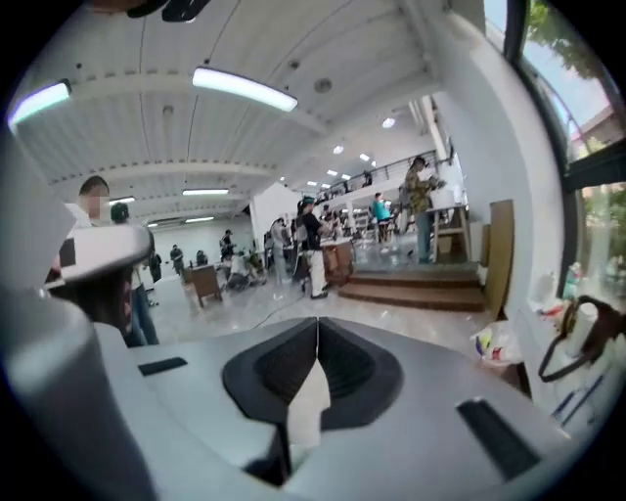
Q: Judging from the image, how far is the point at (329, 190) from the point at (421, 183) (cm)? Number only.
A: 398.6
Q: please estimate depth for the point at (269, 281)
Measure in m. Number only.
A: 3.769
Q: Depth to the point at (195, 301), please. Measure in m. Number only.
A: 2.719
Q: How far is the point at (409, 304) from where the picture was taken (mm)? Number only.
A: 1439
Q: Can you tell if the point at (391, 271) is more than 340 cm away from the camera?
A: No
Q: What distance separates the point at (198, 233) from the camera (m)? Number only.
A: 4.658
